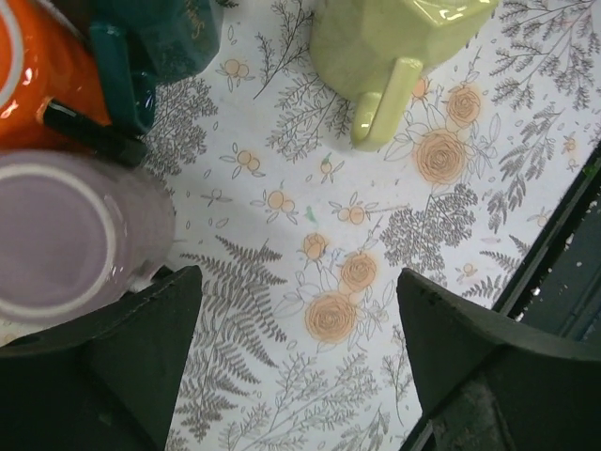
- To make the teal mug at (146,42)'s bounding box enclose the orange mug at (47,66) as well, do you extend it on the right or left side?
- left
- Panning a tight window horizontally from the teal mug at (146,42) toward the orange mug at (47,66): is that a pan to the right or left?
- left
